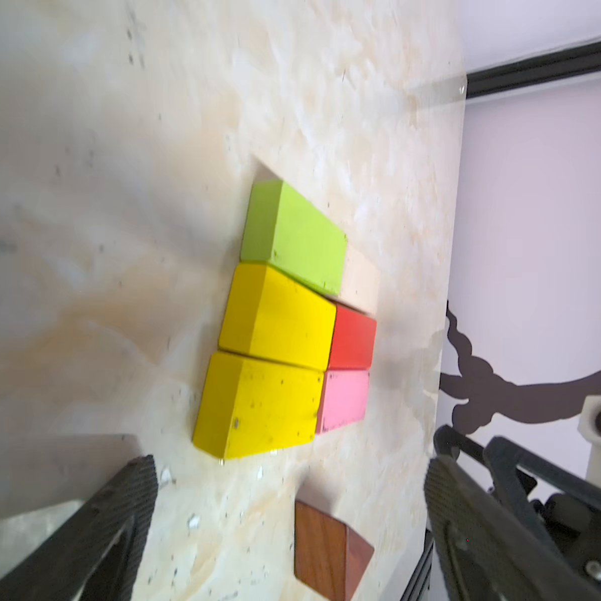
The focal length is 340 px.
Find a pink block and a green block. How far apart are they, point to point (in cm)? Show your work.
Pink block: at (346, 384), depth: about 17.8 cm
Green block: at (293, 239), depth: about 12.5 cm
Offset in the image plane: about 7.1 cm
Depth offset = 17.8 - 12.5 = 5.3 cm
Total distance = sqrt(offset in the image plane^2 + depth offset^2) = sqrt(7.1^2 + 5.3^2) = 8.9 cm
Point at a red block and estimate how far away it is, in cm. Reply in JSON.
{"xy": [353, 336], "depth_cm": 18.0}
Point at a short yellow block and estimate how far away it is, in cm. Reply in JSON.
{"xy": [259, 397], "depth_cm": 11.4}
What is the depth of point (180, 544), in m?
0.110
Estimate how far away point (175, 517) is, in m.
0.107
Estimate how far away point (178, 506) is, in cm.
10.8
